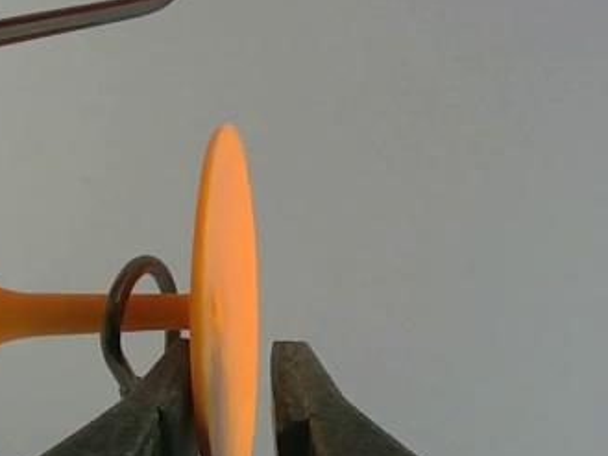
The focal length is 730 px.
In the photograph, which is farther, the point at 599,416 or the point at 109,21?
the point at 599,416

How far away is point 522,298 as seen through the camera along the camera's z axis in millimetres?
447

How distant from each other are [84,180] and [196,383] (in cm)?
38.3

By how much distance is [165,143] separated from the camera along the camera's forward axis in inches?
18.11

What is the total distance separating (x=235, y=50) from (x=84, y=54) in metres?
0.098

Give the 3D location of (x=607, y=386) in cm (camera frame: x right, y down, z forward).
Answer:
(18.7, 9.8, 45.3)

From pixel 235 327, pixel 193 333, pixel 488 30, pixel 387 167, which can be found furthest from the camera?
pixel 387 167

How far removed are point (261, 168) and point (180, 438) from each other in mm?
348

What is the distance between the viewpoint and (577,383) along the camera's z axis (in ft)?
1.496

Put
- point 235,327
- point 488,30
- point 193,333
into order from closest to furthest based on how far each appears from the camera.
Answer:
point 193,333 → point 235,327 → point 488,30

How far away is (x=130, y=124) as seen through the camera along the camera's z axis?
46.1cm

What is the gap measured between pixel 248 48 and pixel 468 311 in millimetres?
209

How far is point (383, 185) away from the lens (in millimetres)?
442

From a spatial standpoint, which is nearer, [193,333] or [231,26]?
[193,333]

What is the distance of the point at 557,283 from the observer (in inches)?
17.31

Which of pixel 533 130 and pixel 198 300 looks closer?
pixel 198 300

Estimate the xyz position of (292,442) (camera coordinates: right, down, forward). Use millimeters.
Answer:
(-2, 28, 95)

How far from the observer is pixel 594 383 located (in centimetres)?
45.4

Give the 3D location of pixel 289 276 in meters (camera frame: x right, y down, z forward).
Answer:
(-0.010, 0.031, 0.473)

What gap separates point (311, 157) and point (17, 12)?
20.4 centimetres

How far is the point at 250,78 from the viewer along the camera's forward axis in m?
0.437

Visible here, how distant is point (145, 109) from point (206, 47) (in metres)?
0.057

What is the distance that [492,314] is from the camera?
0.454m
